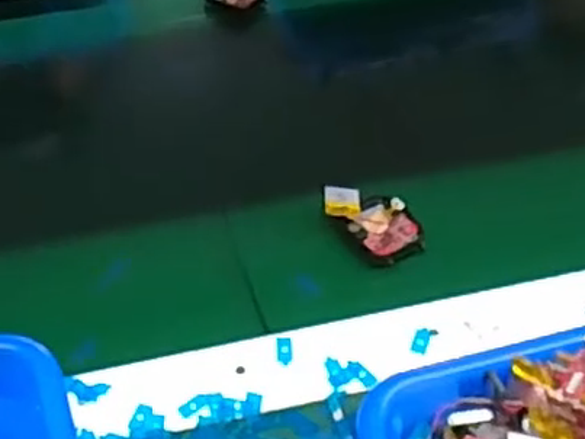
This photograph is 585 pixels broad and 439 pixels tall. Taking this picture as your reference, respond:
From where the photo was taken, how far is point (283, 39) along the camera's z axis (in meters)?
0.82

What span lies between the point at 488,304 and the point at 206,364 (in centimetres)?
14.6

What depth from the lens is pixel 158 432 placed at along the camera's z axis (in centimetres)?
39.9

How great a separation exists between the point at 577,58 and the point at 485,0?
0.53m

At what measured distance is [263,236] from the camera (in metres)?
0.48

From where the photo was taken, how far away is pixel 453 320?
1.478 ft

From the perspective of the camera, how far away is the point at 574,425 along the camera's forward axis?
13.85 inches

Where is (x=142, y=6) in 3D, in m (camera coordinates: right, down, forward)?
(-0.134, -0.191, 0.755)

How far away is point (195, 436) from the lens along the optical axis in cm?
39.9

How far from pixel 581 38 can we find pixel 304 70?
608 mm

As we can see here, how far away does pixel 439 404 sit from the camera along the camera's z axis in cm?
39.6

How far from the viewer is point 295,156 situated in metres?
0.88

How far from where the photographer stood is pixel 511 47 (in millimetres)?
847

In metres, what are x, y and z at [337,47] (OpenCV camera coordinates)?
(0.043, -0.166, 0.834)

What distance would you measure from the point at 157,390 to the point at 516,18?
0.57m

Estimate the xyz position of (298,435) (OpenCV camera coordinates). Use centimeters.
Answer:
(0.2, 9.7, 40.4)
